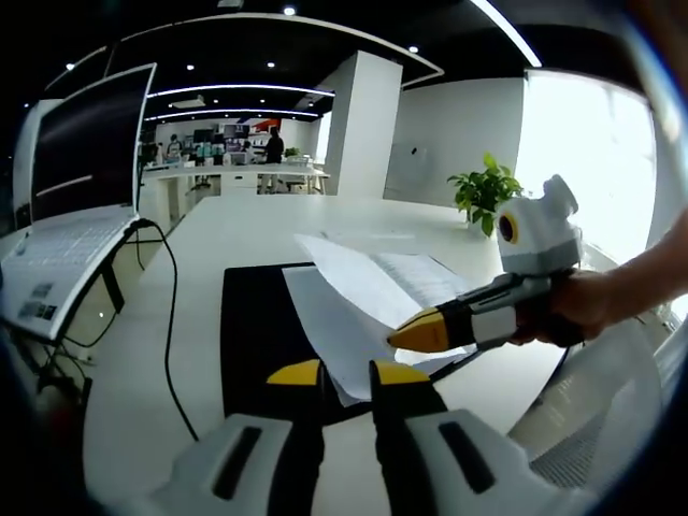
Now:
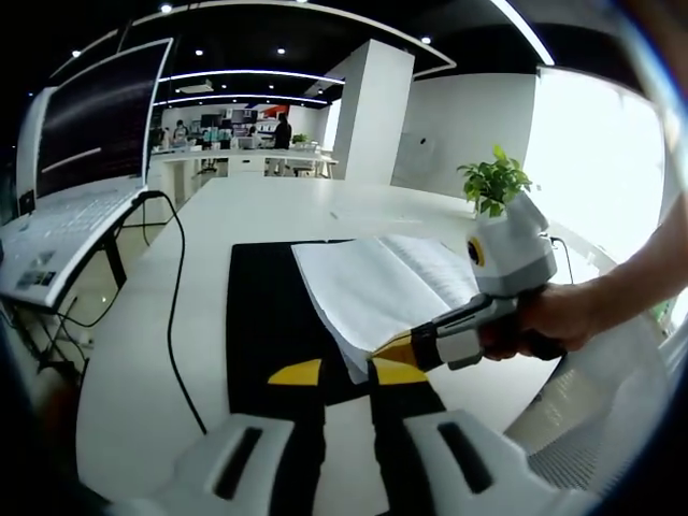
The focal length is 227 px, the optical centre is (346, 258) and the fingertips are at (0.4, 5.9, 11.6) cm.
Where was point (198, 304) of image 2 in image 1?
[193, 332]
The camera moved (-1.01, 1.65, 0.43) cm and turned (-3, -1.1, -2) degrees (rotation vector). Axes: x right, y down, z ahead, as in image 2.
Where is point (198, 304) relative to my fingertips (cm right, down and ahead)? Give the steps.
Match in image 1: (193, 332)
Lens distortion: too large to triangulate
Depth: about 24.3 cm
Right of the camera: about -19.2 cm
Down from the camera: about 6.0 cm
From the fingertips = (right, down, depth) - fingertips = (-19.2, 6.0, 24.3) - (0.4, 5.9, 11.6) = (-19.6, 0.1, 12.7) cm
Between the fingers? no
